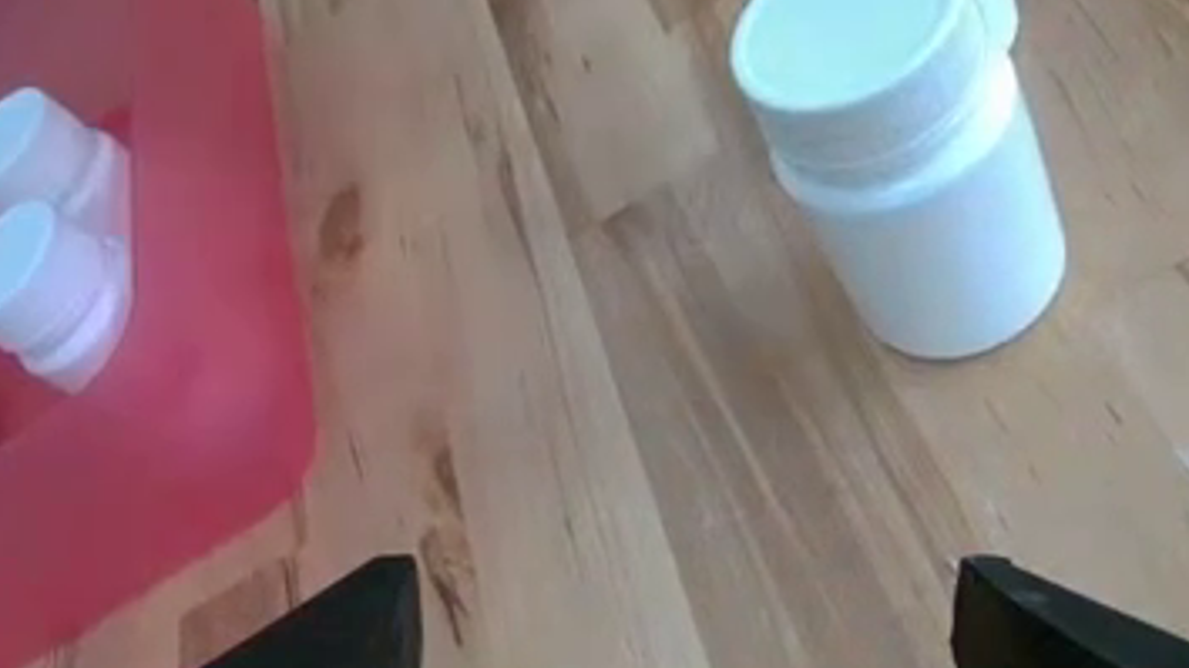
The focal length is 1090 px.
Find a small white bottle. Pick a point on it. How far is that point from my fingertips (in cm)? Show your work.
Where the fingertips would meet: at (708, 598), depth ≈ 10.9 cm
Small white bottle: at (868, 62), depth ≈ 15.4 cm
Ahead = object depth - fingertip depth = 15.4 - 10.9 = 4.5 cm
Right of the fingertips ≈ 2.7 cm
Down from the fingertips ≈ -6.8 cm
Distance = sqrt(ahead^2 + right^2 + down^2) = sqrt(4.5^2 + 2.7^2 + (-6.8)^2) = 8.6 cm
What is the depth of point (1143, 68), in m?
0.214
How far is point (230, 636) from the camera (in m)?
0.268
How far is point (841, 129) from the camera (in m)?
0.156
